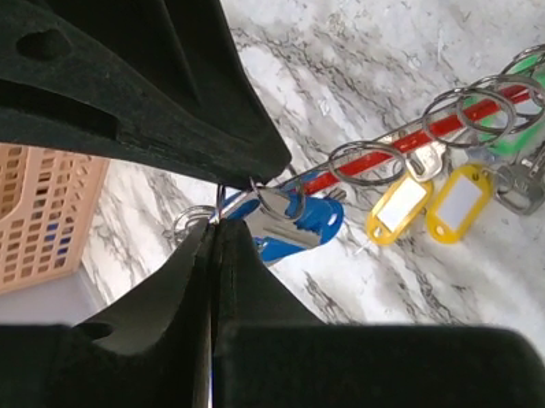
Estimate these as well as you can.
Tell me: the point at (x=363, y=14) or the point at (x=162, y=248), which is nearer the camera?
the point at (x=363, y=14)
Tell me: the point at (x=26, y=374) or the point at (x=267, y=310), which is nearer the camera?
the point at (x=26, y=374)
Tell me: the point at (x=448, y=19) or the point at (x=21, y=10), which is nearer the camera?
the point at (x=21, y=10)
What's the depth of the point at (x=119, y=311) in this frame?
8.5 cm
